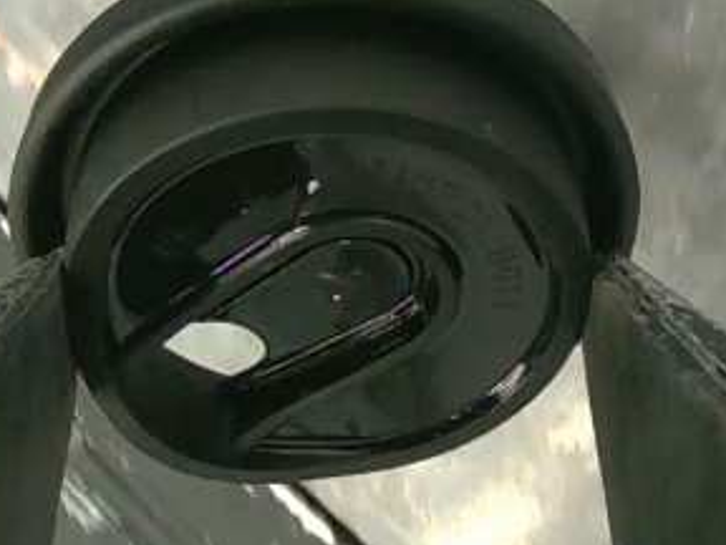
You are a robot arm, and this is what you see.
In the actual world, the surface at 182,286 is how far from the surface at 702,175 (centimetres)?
23.8 centimeters
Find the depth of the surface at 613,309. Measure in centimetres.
13.2 centimeters
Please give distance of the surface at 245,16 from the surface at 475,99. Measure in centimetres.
2.9 centimeters
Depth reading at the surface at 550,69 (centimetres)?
13.3 centimeters
